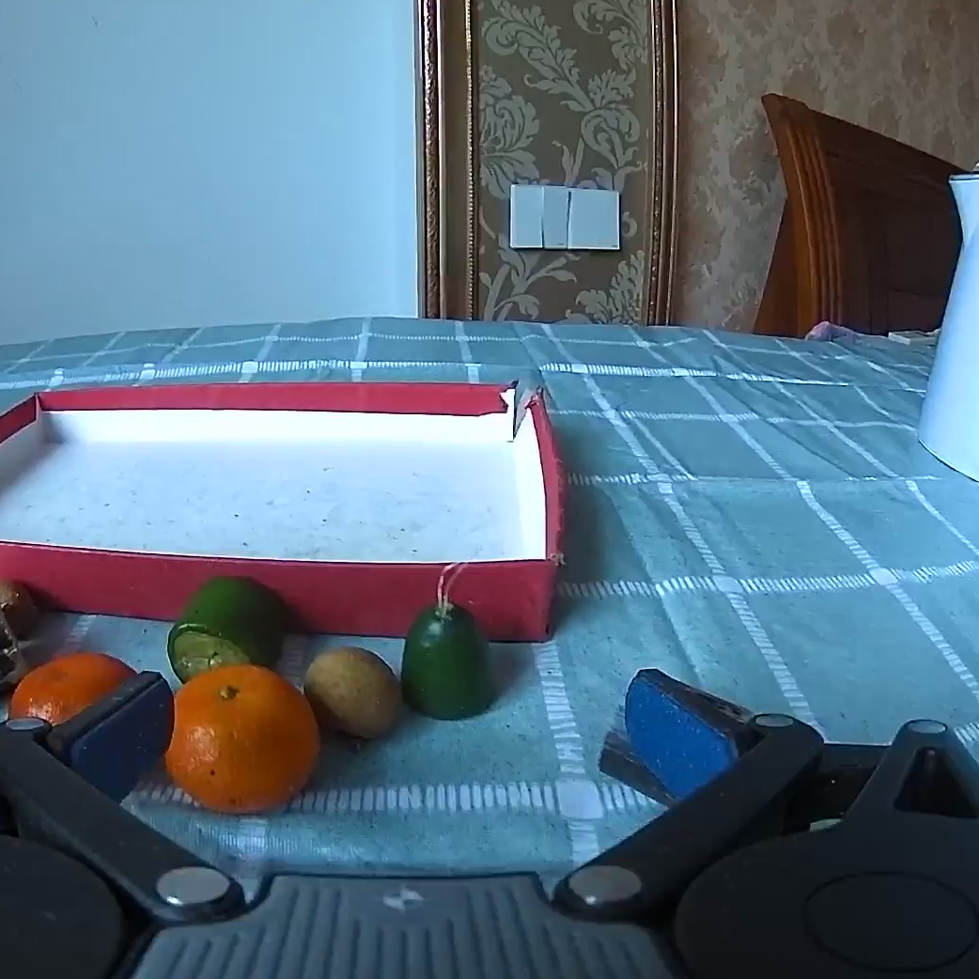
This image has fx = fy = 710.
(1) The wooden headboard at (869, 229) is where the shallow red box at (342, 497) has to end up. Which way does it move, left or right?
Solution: right
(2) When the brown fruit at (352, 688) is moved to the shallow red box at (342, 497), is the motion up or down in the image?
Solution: up
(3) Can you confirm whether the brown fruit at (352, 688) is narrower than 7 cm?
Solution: Yep
